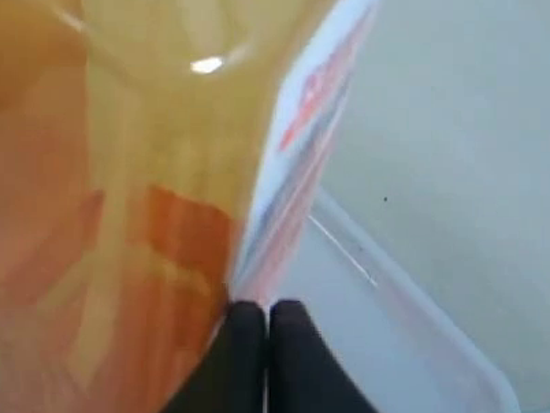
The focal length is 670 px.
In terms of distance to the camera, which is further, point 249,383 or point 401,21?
point 401,21

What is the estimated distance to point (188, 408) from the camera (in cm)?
8.5

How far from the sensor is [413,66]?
396mm

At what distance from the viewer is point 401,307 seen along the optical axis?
0.896ft

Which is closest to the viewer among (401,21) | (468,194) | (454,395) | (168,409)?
(168,409)

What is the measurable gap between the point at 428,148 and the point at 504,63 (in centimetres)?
10.5

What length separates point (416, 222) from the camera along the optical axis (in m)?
0.303

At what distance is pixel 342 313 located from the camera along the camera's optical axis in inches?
10.57

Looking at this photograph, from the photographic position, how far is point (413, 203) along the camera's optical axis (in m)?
0.312

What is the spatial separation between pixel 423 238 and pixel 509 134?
0.317 ft

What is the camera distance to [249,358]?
9.7 cm

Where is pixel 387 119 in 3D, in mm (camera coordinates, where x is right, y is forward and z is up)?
(60, 356, 46)

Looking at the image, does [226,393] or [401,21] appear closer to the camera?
[226,393]

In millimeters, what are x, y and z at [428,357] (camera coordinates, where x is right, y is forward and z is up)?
(58, 259, -57)

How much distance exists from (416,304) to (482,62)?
19.4 centimetres

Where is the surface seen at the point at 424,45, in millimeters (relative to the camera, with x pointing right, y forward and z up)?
(93, 415, 100)

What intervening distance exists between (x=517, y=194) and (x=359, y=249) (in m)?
0.088

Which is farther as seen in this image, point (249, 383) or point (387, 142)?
point (387, 142)

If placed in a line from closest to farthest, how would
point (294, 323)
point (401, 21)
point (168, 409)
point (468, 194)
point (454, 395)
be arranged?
point (168, 409) < point (294, 323) < point (454, 395) < point (468, 194) < point (401, 21)

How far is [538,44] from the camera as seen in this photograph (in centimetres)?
42.5

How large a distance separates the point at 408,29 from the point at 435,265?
0.651 feet

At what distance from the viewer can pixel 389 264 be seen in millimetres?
287
